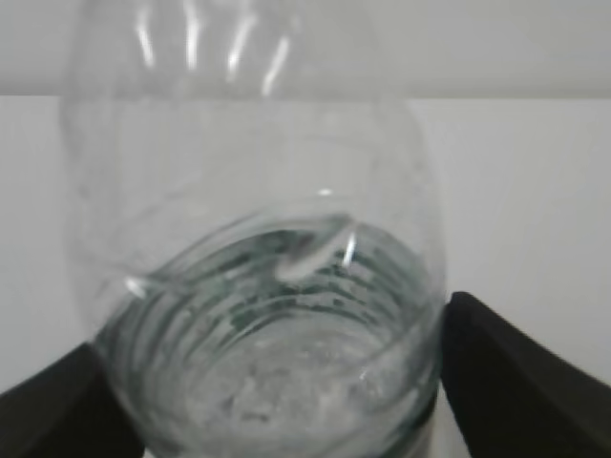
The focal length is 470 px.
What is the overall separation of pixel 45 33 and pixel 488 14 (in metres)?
0.37

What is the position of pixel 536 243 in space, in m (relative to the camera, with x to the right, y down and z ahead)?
(0.103, 0.015, 0.213)

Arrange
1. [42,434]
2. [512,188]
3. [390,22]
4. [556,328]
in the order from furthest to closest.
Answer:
[390,22], [512,188], [556,328], [42,434]

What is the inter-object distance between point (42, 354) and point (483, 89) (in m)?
0.33

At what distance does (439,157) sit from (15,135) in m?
0.33

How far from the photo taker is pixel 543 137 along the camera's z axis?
0.29 m

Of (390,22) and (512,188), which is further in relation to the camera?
(390,22)

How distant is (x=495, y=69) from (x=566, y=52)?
47mm

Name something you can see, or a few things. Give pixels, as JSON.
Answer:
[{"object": "clear bottle", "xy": [253, 239]}]

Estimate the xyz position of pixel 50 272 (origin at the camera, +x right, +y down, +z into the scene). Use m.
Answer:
(-0.129, 0.030, 0.236)

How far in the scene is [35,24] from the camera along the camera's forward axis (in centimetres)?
41.5

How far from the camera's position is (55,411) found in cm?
6.8

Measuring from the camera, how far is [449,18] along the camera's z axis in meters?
0.33

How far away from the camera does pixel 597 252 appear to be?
205mm

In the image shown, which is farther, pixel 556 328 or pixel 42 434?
pixel 556 328

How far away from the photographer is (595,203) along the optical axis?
0.760ft

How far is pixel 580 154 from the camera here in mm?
268

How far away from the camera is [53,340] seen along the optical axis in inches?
7.84
